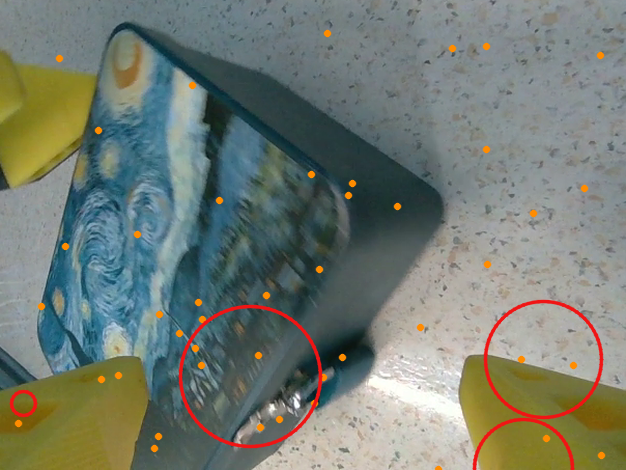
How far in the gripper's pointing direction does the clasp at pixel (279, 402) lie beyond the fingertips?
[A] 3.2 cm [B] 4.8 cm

[A] 3.2 cm

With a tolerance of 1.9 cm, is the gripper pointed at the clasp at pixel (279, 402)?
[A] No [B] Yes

[A] No

